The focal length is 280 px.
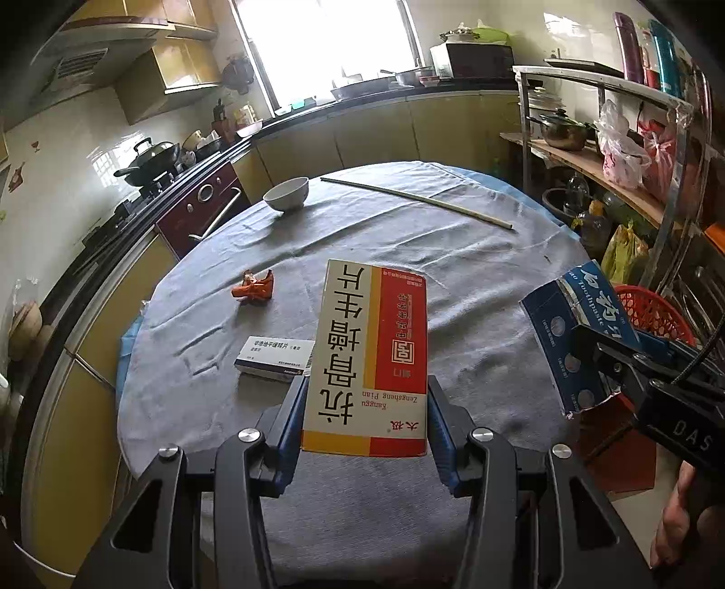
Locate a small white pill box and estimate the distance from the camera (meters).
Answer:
(273, 358), 0.298 meters

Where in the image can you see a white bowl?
[287,192]

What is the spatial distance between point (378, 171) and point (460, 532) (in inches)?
29.15

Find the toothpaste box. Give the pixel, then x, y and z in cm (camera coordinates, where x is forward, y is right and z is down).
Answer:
(571, 335), at (11.8, 11.2, 1.3)

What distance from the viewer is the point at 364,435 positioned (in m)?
0.09

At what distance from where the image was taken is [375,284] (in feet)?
0.39

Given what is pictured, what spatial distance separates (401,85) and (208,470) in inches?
70.99

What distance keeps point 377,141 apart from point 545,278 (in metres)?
1.32

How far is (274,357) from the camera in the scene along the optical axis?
298mm

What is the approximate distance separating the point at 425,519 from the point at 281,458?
16.9 cm

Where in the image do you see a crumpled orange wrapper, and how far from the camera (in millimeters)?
(254, 286), 392 millimeters

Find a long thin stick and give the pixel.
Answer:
(420, 199)

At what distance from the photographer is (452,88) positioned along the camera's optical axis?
1061 millimetres

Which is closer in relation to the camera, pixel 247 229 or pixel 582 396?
pixel 582 396

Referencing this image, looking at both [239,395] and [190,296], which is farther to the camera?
[190,296]

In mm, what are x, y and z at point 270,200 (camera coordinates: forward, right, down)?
(567, -206, -248)

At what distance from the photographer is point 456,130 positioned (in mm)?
1220

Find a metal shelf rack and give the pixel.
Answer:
(673, 187)

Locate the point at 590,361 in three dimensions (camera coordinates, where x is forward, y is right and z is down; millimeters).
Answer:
(107, 119, 26)

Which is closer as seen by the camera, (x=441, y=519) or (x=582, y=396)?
(x=582, y=396)

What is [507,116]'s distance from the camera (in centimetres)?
111.1

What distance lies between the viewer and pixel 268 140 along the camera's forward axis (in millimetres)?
1249

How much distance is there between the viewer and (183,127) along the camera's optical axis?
1297mm
